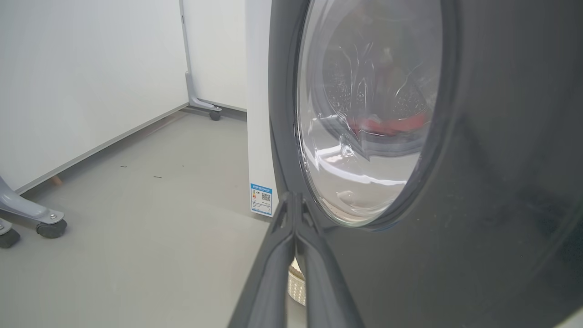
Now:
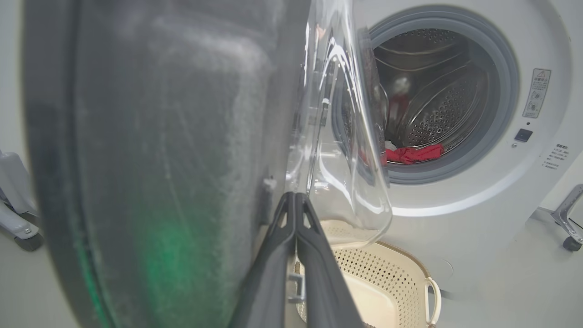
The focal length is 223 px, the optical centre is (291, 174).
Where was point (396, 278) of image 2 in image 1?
hidden
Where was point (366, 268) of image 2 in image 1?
hidden
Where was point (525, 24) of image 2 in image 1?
out of view
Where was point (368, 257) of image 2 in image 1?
hidden
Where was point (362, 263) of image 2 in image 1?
hidden
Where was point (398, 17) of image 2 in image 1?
out of view
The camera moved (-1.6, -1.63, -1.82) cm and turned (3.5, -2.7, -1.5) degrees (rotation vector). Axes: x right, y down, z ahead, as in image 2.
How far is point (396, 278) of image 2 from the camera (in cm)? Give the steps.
In image 1: hidden, so can't triangulate
Depth ~ 51.8 cm
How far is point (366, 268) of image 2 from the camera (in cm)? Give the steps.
In image 1: hidden, so can't triangulate
Depth ~ 57.5 cm
